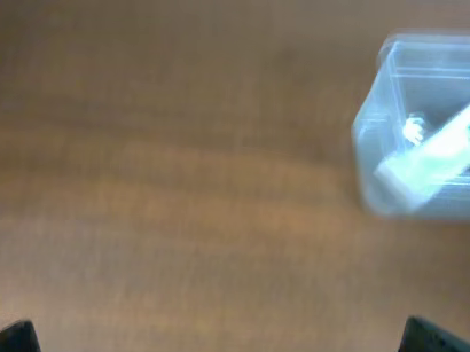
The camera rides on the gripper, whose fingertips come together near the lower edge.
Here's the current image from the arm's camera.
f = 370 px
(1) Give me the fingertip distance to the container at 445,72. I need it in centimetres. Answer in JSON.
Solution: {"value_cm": 36.5}
